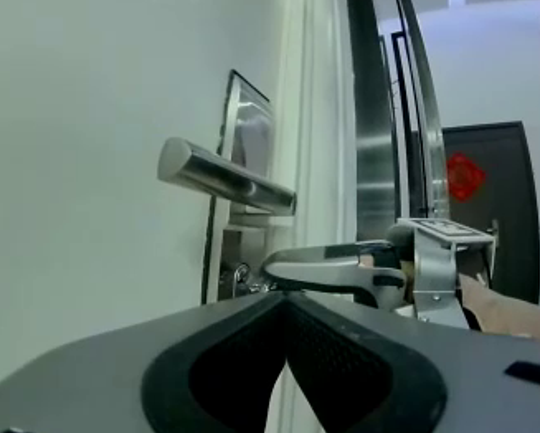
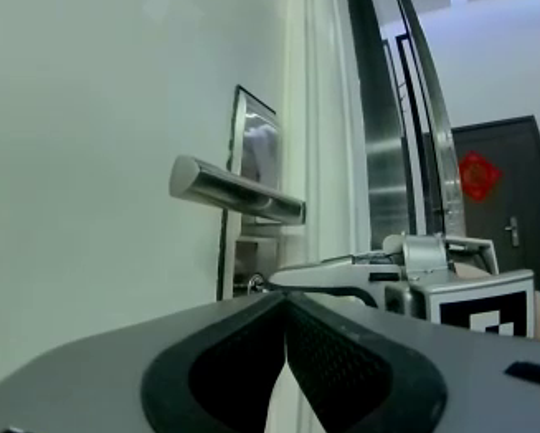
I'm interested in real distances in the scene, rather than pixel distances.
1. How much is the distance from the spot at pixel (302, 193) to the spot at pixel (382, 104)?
The distance separating the spot at pixel (302, 193) and the spot at pixel (382, 104) is roughly 52.2 cm.
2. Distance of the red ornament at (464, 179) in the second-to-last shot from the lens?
The range from the camera to the red ornament at (464, 179) in the second-to-last shot is 304.1 cm.
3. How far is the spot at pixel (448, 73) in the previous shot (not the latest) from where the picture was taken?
In camera coordinates, the spot at pixel (448, 73) in the previous shot (not the latest) has a depth of 282.2 cm.
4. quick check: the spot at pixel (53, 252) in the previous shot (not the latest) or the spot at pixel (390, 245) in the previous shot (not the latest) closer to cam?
Of the spot at pixel (53, 252) in the previous shot (not the latest) and the spot at pixel (390, 245) in the previous shot (not the latest), the one in front from the camera's view is the spot at pixel (53, 252) in the previous shot (not the latest).
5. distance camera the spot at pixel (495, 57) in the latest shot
Seen from the camera, the spot at pixel (495, 57) in the latest shot lies at a depth of 237.4 cm.
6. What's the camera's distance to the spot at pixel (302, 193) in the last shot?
Along the camera's viewing axis, the spot at pixel (302, 193) in the last shot is 27.9 cm out.
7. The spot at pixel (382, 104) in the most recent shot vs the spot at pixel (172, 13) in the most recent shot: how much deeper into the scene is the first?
The depth of the spot at pixel (382, 104) in the most recent shot minus the depth of the spot at pixel (172, 13) in the most recent shot comes out to 45.1 cm.
